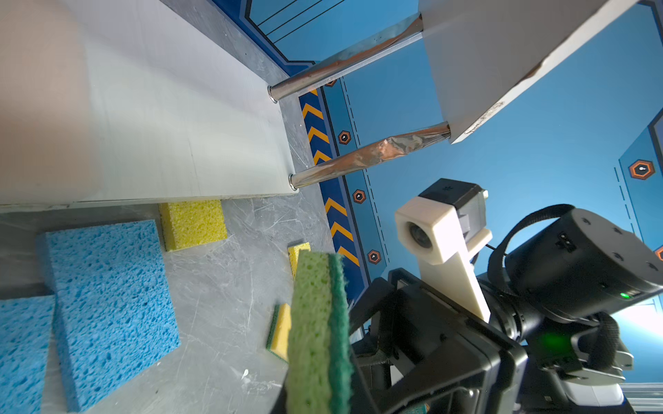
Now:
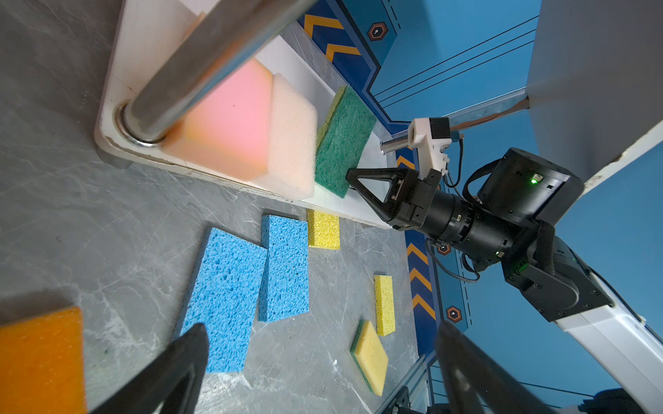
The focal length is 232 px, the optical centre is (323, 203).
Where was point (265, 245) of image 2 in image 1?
[51, 289]
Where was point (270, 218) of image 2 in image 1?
[51, 239]
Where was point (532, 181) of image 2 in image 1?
moved
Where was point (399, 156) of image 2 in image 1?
[305, 105]
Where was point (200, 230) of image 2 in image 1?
out of view
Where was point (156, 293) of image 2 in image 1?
out of view
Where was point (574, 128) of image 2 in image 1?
[473, 43]
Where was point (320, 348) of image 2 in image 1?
[218, 371]
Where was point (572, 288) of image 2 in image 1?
moved
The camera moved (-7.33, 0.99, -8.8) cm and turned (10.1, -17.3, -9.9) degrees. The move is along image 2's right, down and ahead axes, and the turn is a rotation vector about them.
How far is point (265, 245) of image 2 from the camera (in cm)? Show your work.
Match in image 1: (51, 289)
Lens distortion: small
Without the rotation = (51, 289) rotated by (-10.1, 17.3, 9.9) degrees = (157, 276)
Disparity in x = 157 - 265 = -108 px
Pixels from centre = 157 - 323 = -166 px
Depth = (focal length * move right - pixels from centre * move ahead) / disparity = (232 * (-7.33) - (-166) * (-8.8)) / (-108) = (-1700.56 - 1460.8) / (-108) = -3161.36 / (-108) = 29.3 cm
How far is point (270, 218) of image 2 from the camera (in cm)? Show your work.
Match in image 1: (51, 239)
Lens distortion: small
Without the rotation = (51, 239) rotated by (-10.1, 17.3, 9.9) degrees = (168, 236)
Disparity in x = 168 - 270 = -102 px
Pixels from centre = 168 - 323 = -155 px
Depth = (focal length * move right - pixels from centre * move ahead) / disparity = (232 * (-7.33) - (-155) * (-8.8)) / (-102) = (-1700.56 - 1364) / (-102) = -3064.56 / (-102) = 30.0 cm
